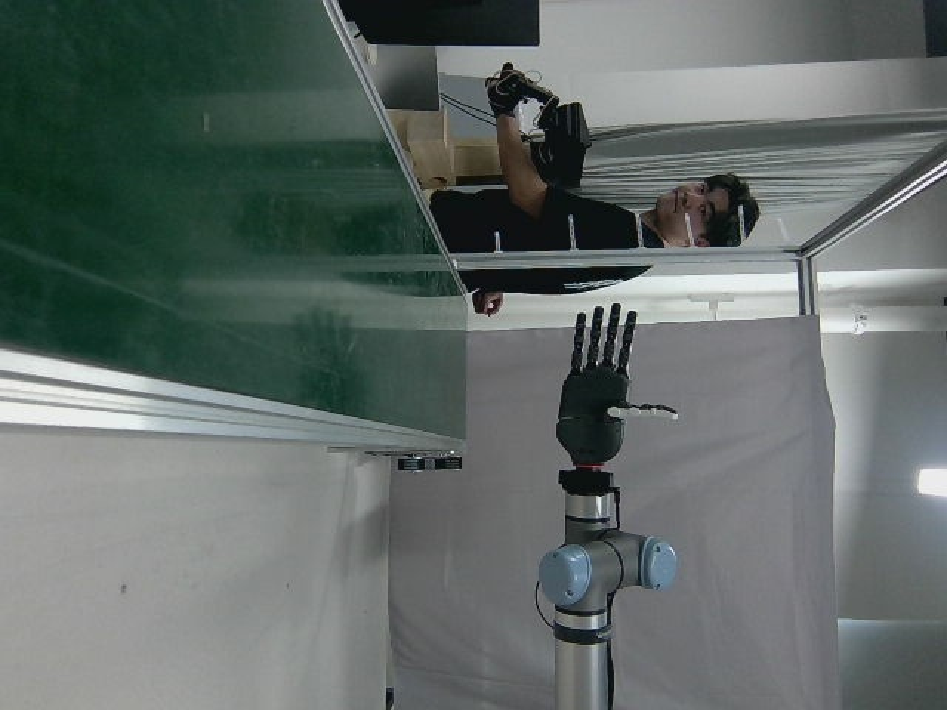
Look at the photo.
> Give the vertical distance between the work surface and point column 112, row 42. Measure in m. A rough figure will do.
0.00
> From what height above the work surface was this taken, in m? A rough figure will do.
0.13
